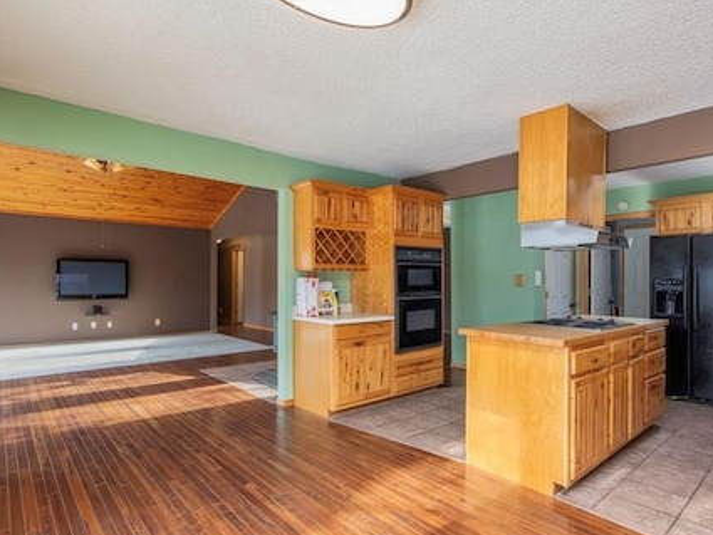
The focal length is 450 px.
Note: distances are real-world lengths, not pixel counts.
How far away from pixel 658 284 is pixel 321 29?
465cm

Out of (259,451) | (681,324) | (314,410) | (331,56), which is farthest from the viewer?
(681,324)

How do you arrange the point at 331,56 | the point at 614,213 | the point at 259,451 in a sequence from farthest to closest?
the point at 614,213
the point at 259,451
the point at 331,56

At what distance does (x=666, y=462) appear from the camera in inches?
125

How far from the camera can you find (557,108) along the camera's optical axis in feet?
10.6

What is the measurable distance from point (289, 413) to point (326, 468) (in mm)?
1302

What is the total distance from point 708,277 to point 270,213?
6832mm

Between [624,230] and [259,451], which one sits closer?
[259,451]

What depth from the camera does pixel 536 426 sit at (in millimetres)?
2785

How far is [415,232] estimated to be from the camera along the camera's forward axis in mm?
4792

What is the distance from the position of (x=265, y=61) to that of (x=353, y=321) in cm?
239

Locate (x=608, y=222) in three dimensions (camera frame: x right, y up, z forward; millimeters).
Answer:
(3278, 593, 6192)

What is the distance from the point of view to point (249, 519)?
7.40ft

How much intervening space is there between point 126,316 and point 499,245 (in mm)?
7103

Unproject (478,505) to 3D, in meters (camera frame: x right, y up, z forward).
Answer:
(0.66, -1.32, 2.51)

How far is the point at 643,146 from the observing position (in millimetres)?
3595

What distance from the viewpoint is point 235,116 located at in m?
3.34

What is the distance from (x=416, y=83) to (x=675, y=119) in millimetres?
2012

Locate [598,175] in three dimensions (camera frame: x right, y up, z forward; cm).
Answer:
(183, 71, 360)

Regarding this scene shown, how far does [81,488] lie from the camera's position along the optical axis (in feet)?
8.19

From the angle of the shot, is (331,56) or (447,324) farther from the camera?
(447,324)

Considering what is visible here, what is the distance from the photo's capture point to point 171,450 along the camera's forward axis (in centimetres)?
313
